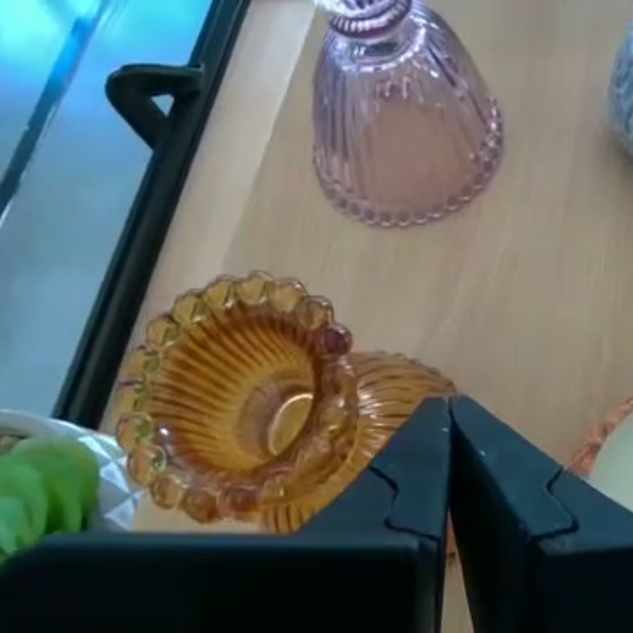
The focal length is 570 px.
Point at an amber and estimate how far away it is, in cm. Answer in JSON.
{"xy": [262, 412], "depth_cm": 9.8}
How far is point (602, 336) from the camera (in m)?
0.167
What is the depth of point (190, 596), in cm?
3.6
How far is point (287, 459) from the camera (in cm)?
8.6
